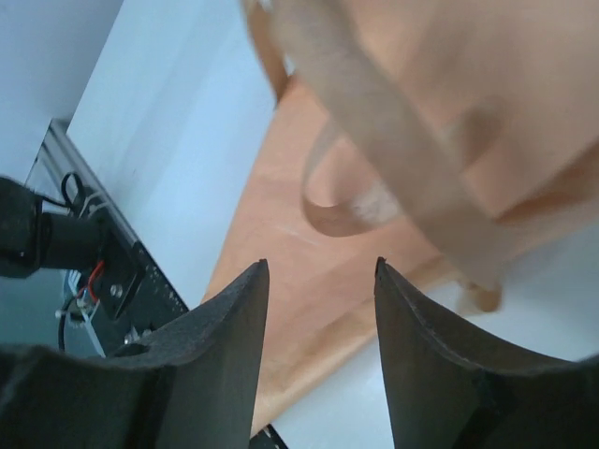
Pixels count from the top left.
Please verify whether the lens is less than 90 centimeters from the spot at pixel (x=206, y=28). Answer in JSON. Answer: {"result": true}
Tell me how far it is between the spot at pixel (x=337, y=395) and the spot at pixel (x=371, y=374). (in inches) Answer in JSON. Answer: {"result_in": 1.2}
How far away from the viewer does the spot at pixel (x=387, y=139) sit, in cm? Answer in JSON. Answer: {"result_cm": 15.1}
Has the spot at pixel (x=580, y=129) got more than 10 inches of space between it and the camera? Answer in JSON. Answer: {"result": false}
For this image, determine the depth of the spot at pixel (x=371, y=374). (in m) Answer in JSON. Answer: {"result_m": 0.251}
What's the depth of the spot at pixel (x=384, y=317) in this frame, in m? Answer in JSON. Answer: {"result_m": 0.128}
